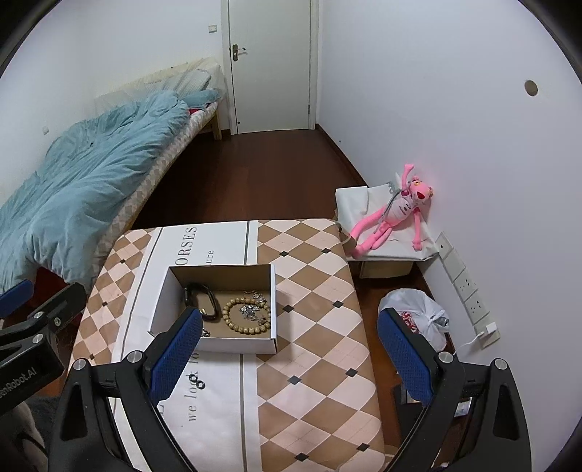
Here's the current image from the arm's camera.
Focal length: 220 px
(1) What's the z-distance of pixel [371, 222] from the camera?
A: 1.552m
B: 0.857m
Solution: B: 0.857m
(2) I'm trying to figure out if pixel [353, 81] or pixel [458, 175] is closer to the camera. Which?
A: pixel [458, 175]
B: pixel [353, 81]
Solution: A: pixel [458, 175]
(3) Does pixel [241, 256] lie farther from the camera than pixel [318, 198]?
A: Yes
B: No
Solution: B: No
